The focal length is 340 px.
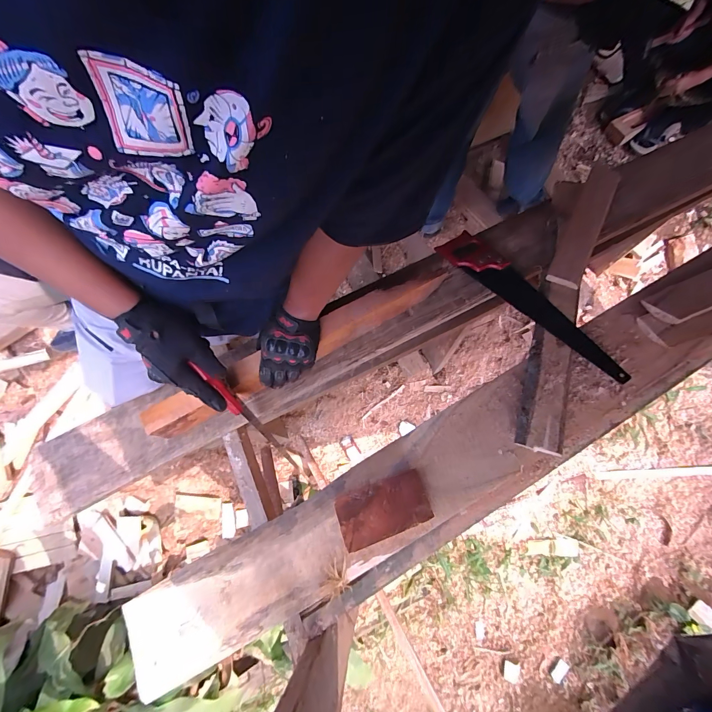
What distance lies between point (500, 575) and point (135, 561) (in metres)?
1.56

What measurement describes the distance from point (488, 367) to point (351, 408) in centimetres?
58.4

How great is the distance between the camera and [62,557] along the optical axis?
1255 millimetres

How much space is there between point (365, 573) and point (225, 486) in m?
0.83

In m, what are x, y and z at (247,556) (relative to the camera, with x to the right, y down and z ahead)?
(-0.200, 0.371, 0.622)

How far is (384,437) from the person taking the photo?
1432 mm

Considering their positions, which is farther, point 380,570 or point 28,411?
point 28,411

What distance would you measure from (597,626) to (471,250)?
1.90m

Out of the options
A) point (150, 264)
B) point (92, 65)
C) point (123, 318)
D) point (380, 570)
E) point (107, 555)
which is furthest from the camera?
point (107, 555)

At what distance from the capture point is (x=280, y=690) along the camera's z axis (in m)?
1.51

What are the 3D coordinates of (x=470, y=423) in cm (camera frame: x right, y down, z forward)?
(22.7, 13.2, 66.5)

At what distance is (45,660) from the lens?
81.9 cm

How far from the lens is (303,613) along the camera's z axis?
0.60 metres

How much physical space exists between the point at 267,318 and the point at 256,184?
0.38 meters

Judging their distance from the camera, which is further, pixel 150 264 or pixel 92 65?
pixel 150 264

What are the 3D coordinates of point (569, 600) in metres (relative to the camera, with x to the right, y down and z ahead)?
(1.016, 1.167, 1.607)

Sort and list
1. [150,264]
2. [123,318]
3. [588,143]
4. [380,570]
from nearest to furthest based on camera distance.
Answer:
[150,264], [123,318], [380,570], [588,143]

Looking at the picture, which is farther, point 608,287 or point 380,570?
point 608,287

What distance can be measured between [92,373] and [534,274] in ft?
3.10

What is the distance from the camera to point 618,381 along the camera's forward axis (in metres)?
0.65

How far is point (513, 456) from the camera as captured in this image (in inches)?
24.98

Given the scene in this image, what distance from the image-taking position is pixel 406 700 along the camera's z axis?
1586mm

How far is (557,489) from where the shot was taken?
62.78 inches
